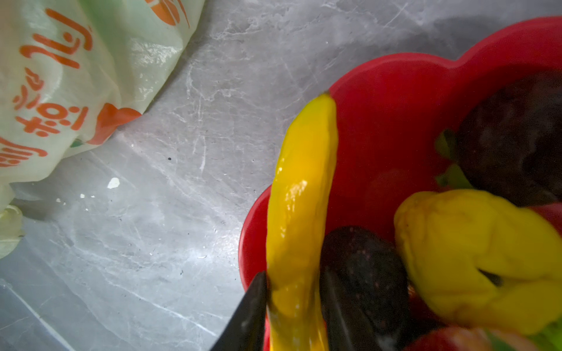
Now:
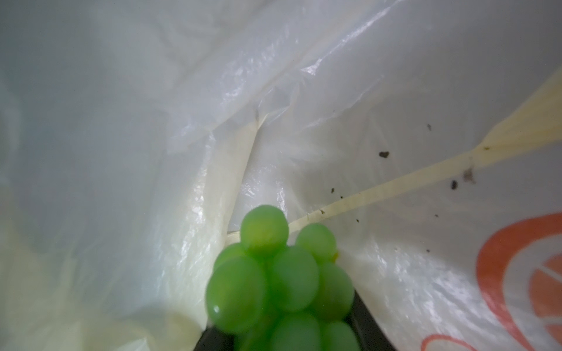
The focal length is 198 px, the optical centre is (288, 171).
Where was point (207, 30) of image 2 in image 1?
out of view
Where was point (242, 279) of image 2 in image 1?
moved
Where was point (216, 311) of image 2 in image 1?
moved
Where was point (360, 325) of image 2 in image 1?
on the gripper
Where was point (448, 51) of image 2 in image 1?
out of view
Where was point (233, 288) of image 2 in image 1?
moved
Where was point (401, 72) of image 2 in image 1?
out of view
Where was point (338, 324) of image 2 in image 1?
moved
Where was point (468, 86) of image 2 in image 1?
out of view
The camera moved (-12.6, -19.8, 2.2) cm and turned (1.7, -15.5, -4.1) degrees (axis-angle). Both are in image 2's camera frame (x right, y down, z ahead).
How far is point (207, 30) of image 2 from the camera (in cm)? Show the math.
Same point in image 1: out of view, so can't triangulate
Depth by eye ≈ 22.5 cm
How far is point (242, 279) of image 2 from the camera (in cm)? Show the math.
Same point in image 1: it moved, so can't triangulate
Depth by eye ≈ 6.6 cm
